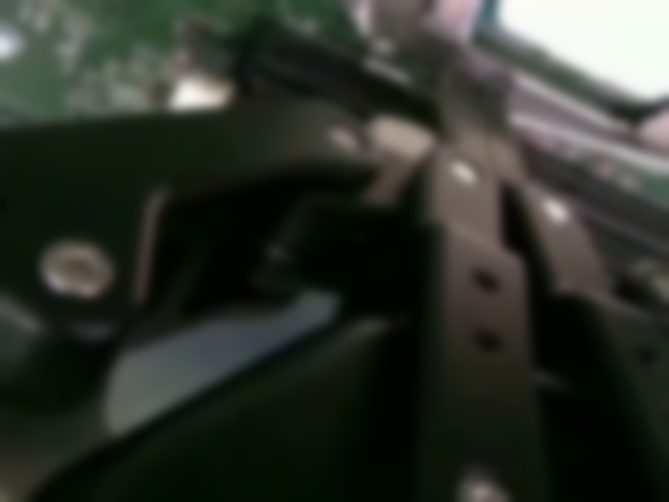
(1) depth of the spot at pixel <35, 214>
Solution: 7.6 centimetres.
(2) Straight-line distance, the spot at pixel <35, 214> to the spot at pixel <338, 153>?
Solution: 4.2 centimetres.
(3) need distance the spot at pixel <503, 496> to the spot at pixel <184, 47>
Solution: 11.9 centimetres.
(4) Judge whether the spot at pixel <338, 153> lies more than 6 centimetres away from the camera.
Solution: Yep.
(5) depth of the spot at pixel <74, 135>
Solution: 8.8 centimetres.
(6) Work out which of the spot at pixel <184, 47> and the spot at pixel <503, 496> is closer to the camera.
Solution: The spot at pixel <503, 496>.
